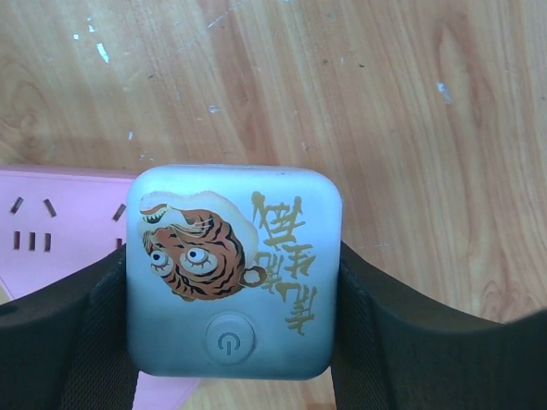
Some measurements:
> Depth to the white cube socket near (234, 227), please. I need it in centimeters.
About 10.6 cm
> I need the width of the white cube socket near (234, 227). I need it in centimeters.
About 5.4 cm
